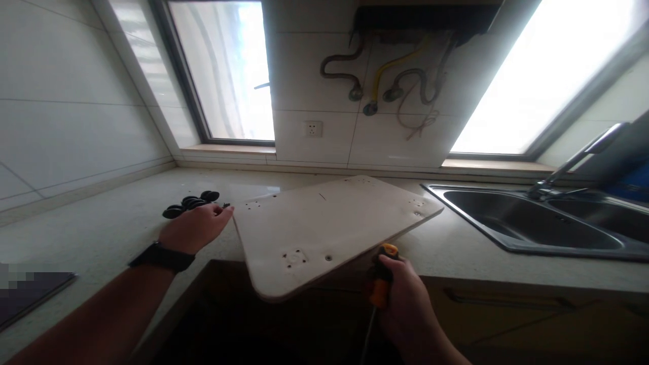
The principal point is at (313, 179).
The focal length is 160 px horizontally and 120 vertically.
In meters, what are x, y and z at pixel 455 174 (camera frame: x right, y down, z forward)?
(0.748, -0.038, 0.835)

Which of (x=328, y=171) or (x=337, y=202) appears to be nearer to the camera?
(x=337, y=202)

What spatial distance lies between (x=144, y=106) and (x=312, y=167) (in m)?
0.81

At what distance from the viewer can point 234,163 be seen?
2.776ft

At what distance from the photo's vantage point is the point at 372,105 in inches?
23.73

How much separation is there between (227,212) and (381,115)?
71.3 cm

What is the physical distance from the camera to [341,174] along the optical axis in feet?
2.68

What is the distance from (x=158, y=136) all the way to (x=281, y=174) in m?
0.64

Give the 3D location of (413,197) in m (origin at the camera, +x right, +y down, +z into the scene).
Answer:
(0.289, 0.065, 0.456)

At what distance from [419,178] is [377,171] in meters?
0.23

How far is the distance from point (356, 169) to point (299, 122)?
0.40m

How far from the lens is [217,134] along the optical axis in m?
1.02

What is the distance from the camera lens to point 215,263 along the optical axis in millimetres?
336

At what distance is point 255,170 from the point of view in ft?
2.78

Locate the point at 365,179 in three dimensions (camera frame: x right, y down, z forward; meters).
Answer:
(0.183, -0.004, 0.564)

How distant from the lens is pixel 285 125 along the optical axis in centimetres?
70.1

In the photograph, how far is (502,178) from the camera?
85.7cm

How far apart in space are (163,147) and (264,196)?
772 mm

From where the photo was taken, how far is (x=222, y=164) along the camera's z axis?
33.74 inches
